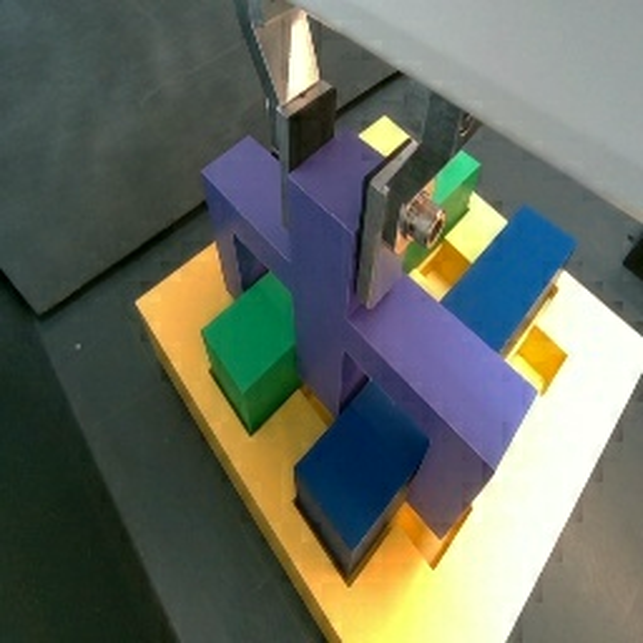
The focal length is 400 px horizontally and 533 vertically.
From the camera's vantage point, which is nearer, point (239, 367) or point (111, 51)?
point (239, 367)

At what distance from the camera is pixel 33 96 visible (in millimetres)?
274

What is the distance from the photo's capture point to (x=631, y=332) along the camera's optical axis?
24.7cm

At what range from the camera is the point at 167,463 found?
253 mm

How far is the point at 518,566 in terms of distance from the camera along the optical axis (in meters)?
0.19

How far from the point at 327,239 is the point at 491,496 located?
14.0 cm

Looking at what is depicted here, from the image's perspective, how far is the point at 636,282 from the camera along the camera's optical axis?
0.34 metres

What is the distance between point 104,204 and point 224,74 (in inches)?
5.27

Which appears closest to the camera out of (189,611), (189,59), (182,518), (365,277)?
(365,277)

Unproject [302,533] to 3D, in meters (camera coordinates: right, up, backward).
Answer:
(-0.005, -0.075, -0.188)

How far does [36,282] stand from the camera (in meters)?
0.28

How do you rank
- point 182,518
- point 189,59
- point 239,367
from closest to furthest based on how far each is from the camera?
1. point 239,367
2. point 182,518
3. point 189,59

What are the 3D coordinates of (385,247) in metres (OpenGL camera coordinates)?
(0.023, 0.018, -0.124)

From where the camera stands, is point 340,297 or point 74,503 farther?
point 74,503

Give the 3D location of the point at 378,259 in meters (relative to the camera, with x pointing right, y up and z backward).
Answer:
(0.020, 0.015, -0.125)

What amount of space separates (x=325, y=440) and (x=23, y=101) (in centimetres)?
27.6

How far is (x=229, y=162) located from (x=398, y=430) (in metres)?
0.12

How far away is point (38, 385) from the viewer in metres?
0.25

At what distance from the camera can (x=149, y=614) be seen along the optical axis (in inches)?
8.11

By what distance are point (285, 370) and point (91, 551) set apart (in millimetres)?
119

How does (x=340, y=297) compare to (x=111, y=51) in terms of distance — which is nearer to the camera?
(x=340, y=297)

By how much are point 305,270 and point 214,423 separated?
94 millimetres

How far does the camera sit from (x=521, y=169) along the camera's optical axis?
0.40 metres
